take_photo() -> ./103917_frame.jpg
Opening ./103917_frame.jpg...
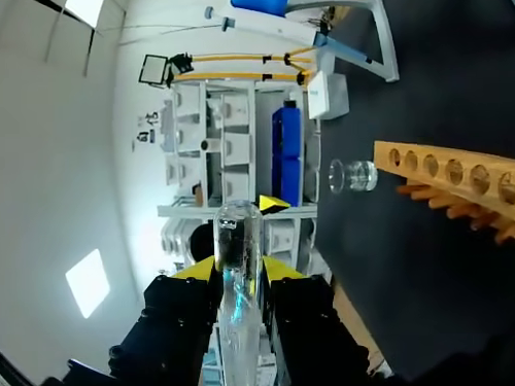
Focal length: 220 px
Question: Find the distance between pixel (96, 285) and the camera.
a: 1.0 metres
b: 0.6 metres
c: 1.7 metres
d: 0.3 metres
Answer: c

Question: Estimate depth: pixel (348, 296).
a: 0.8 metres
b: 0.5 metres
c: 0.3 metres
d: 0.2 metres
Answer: b

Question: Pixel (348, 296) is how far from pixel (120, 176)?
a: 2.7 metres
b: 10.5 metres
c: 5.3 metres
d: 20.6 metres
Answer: a

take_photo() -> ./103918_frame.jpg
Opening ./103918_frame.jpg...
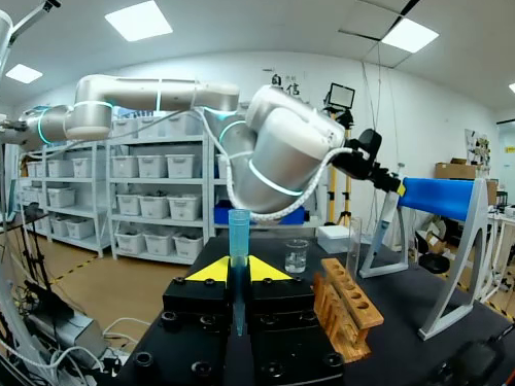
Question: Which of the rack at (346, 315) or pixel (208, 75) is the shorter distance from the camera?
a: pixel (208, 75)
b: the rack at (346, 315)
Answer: b

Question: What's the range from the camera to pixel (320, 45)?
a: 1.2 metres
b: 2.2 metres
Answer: b

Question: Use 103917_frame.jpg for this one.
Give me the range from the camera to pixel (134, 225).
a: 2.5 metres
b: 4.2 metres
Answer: a

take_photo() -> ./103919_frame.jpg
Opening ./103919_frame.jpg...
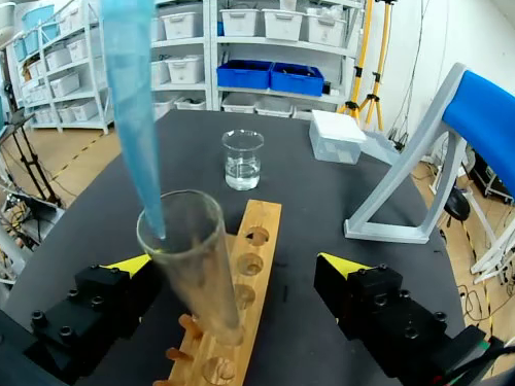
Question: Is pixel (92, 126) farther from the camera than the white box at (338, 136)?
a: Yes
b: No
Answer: a

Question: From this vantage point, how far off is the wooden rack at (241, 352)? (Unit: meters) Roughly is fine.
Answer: 0.1 metres

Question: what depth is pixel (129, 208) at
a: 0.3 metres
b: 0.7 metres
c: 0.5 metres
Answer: a

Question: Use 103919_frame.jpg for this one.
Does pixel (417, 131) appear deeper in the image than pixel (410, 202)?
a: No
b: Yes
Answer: a

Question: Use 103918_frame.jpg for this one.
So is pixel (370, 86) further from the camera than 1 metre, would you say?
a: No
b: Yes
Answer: b

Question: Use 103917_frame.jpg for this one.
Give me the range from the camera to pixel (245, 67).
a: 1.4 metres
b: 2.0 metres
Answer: b

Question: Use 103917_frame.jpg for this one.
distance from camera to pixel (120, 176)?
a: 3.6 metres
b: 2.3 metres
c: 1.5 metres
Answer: b

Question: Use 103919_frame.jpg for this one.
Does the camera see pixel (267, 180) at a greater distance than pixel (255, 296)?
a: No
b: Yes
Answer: b

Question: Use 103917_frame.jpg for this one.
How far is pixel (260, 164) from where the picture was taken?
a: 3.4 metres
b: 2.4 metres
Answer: b

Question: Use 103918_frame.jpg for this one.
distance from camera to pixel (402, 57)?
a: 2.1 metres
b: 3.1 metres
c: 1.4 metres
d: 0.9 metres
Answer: a

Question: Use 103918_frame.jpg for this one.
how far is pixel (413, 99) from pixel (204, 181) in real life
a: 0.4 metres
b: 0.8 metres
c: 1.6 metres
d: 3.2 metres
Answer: d

